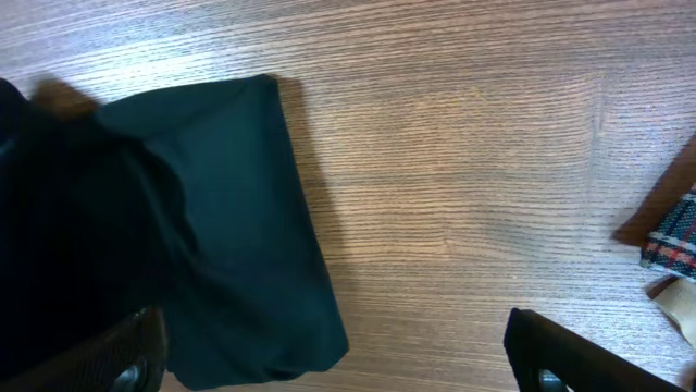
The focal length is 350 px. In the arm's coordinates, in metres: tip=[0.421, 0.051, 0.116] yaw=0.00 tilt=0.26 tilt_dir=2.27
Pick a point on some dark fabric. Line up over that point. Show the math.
Dark fabric: pixel (160, 217)
Spot straight below the gripper: (379, 205)
Offset right in the image ≈ -0.150 m
Offset up in the image ≈ -0.015 m
Image right, in the arm's axes = (cos(yaw), sin(yaw)) = (cos(0.00), sin(0.00)) = (1.000, 0.000)
Image up, in the arm's axes = (-sin(yaw), cos(yaw)) = (0.000, 1.000)
Move = offset right × image right + offset up × image up = -0.150 × (1.000, 0.000) + (-0.015) × (0.000, 1.000) = (-0.150, -0.015) m
Target = tip + move = (0.421, 0.051) + (-0.150, -0.015) = (0.271, 0.036) m
Length of the move = √((-0.150)² + (-0.015)²) = 0.151 m
Lined up before the move (within 0.02 m)? 0.151 ≥ 0.02, so no
